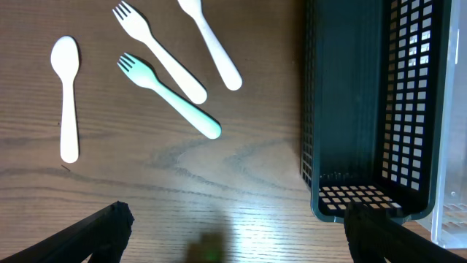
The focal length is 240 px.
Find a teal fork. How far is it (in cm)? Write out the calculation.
Pixel: (171, 102)
Edges: (120, 57), (219, 136)
Size in pixels = sqrt((219 - 120)**2 + (136 - 57)**2) = 127 px
Actual size ~ 16.0 cm
Distance = focal length * actual size / size in pixels = 240 * 16.0 / 127 = 30.2 cm
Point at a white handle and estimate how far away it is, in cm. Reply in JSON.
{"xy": [215, 47], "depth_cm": 30.0}
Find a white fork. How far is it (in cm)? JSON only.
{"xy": [161, 50], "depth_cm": 29.9}
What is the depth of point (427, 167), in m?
0.240
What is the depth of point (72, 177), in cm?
31.4
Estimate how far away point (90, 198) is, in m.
0.318
